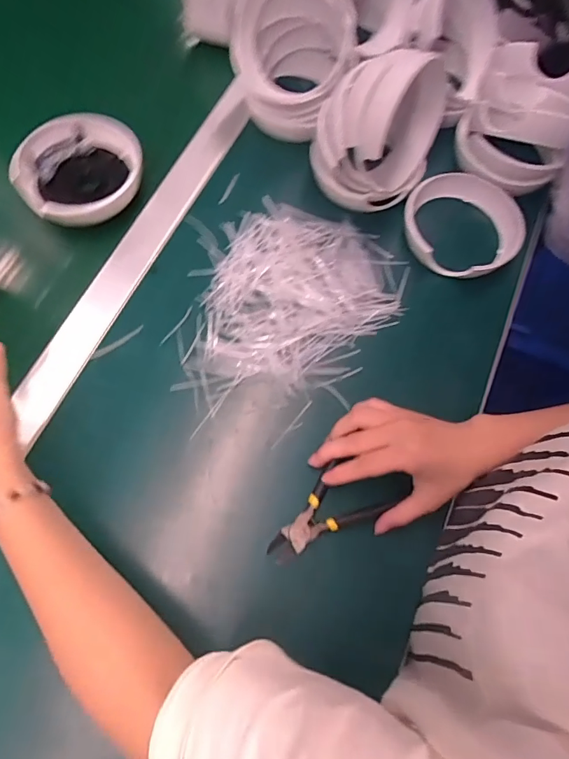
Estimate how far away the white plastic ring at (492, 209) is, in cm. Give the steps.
Edges: (404, 225), (525, 225)
Actual span ≈ 12.7 cm
Span in pixels = 525 - 404 = 121 px
Focal length ≈ 460 px
Depth = focal length × actual span / span in pixels = 460 × 12.7 / 121 = 48.3 cm
